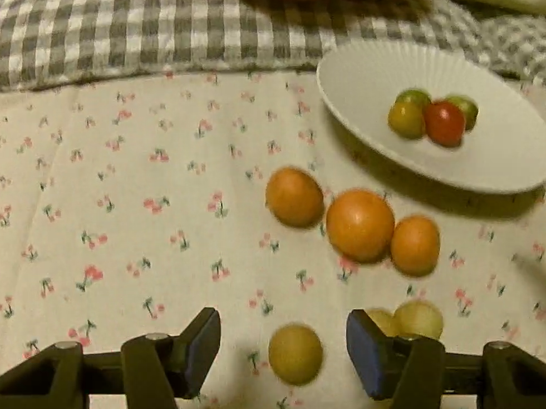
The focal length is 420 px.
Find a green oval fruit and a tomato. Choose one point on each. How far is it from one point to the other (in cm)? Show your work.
Green oval fruit: pixel (405, 116), depth: about 31.6 cm
Tomato: pixel (445, 121), depth: about 31.5 cm
Offset across the image: about 3.5 cm
Depth offset = 31.6 - 31.5 = 0.1 cm
Total distance = sqrt(offset across the image^2 + depth offset^2) = sqrt(3.5^2 + 0.1^2) = 3.5 cm
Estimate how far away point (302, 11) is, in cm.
38.5
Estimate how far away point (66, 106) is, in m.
0.33
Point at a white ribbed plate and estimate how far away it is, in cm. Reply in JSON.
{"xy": [507, 154], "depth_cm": 31.2}
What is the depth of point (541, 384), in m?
0.07
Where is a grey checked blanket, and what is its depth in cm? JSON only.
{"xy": [93, 11], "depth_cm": 33.7}
